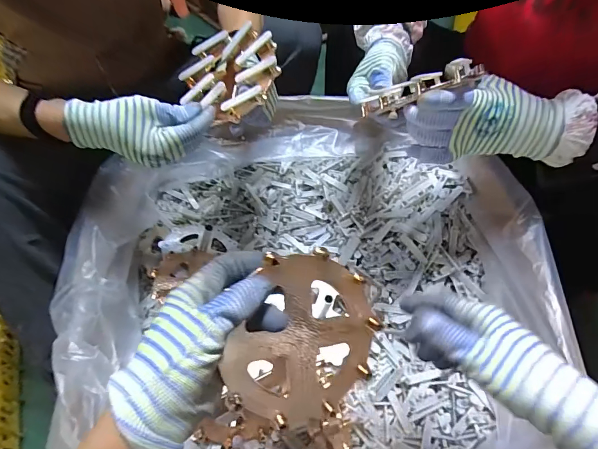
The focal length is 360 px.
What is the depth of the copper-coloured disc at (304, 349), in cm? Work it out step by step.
Endpoints: (339, 263), (264, 419)
True size ≈ 13.3 cm
Size in the image = √((339 - 264)² + (419 - 263)²) = 173 px
Distance from the camera = focal length × true size / size in the image = 360 × 13.3 / 173 = 27.7 cm
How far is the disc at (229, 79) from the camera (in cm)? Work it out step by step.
Endpoints: (222, 30), (222, 124)
True size ≈ 12.9 cm
Size in the image = 124 - 30 = 94 px
Distance from the camera = focal length × true size / size in the image = 360 × 12.9 / 94 = 49.4 cm
